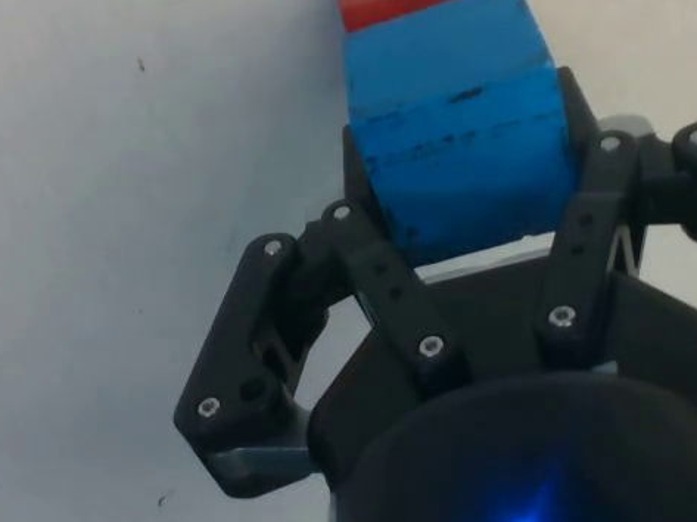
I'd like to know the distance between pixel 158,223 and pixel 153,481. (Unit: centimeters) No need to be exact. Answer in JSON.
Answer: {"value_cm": 17}
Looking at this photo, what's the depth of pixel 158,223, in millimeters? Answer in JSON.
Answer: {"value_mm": 371}
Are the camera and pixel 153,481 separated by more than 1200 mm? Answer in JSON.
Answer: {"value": false}
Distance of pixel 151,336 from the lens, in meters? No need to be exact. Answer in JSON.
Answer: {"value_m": 0.41}
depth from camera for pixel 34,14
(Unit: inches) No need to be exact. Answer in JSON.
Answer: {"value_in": 12}
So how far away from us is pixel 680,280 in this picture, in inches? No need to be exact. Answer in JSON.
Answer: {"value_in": 16}
